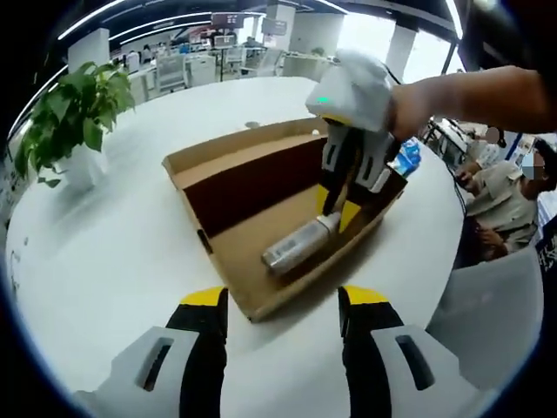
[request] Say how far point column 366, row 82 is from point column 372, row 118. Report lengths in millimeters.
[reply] 33
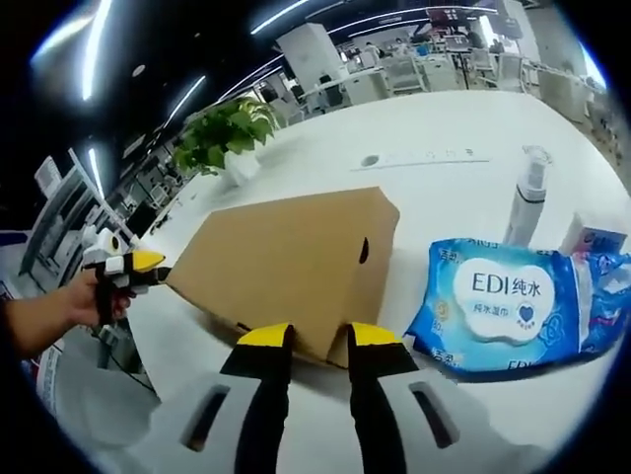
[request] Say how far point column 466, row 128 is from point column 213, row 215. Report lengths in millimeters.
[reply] 568
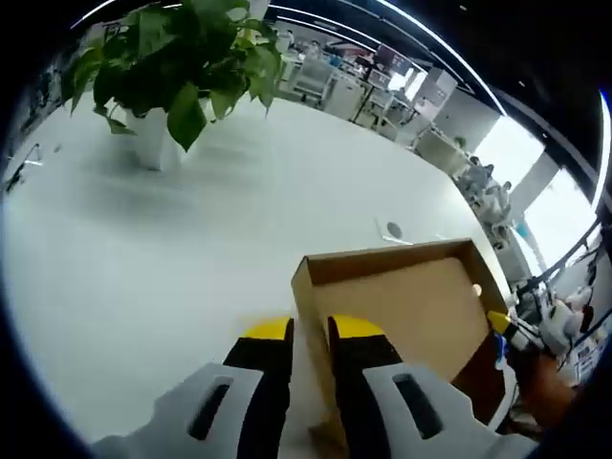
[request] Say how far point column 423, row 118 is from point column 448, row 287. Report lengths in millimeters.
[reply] 2559
